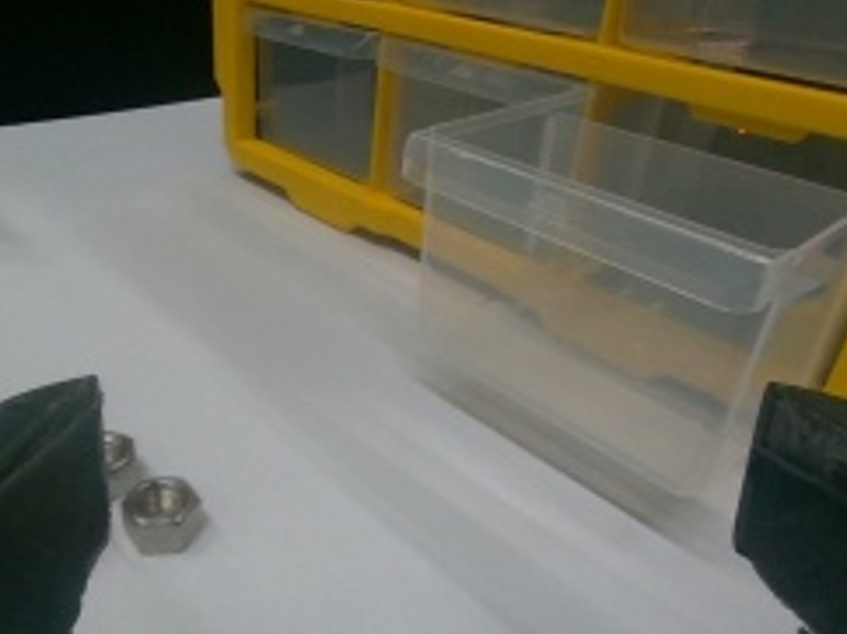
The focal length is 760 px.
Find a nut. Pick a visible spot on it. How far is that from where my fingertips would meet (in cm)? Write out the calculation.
Where the fingertips would meet: at (405, 421), depth ≈ 11.2 cm
Nut: at (162, 506), depth ≈ 23.0 cm
Ahead = object depth - fingertip depth = 23.0 - 11.2 = 11.8 cm
Right of the fingertips ≈ -6.4 cm
Down from the fingertips ≈ 3.2 cm
Total distance = sqrt(ahead^2 + right^2 + down^2) = sqrt(11.8^2 + (-6.4)^2 + 3.2^2) = 13.8 cm
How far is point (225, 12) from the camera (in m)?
0.454
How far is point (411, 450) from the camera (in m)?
0.268
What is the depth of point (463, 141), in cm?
25.2
